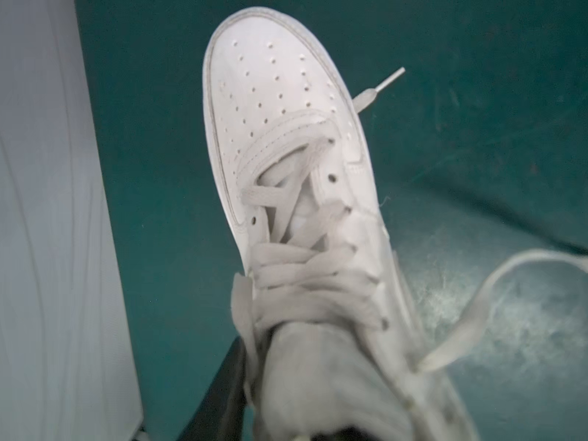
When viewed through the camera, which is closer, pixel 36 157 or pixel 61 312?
pixel 36 157

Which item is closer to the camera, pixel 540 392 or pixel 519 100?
pixel 519 100

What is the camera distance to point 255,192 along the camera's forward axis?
0.389 feet

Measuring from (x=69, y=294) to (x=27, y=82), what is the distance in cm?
18.4

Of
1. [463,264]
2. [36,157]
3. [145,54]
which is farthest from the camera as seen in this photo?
[36,157]

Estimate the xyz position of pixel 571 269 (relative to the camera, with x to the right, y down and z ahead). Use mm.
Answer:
(155, 26, 147)

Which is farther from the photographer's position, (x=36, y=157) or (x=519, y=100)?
(x=36, y=157)

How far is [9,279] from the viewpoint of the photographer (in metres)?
0.196

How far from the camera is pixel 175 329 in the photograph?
23.3 centimetres

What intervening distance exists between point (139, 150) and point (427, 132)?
0.217 metres

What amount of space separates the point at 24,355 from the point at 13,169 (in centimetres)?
15.7

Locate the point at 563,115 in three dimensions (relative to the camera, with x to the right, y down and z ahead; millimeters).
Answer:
(138, -51, 133)

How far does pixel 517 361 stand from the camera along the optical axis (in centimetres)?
16.5

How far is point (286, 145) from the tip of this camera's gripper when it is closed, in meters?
0.089

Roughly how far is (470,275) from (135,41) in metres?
0.282

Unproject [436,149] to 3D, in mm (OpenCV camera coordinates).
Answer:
(84, -40, 149)

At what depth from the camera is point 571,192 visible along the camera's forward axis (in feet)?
0.458

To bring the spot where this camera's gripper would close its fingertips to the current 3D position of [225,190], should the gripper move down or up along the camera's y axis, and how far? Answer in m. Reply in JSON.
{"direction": "up", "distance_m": 0.067}

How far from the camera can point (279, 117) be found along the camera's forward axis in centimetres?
13.3

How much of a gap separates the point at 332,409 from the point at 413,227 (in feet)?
0.412

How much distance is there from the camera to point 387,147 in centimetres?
15.5

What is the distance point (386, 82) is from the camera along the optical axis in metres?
0.148

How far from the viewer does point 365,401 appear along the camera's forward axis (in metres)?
0.065

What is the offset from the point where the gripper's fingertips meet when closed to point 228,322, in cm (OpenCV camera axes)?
(-5.3, 3.4, 11.8)

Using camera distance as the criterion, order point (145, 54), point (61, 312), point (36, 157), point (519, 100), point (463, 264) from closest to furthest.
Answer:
point (519, 100)
point (463, 264)
point (145, 54)
point (36, 157)
point (61, 312)

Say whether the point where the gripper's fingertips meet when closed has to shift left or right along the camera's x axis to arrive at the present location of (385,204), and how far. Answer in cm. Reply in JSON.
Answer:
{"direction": "right", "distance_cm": 6.4}

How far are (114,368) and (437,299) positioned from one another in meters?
0.324
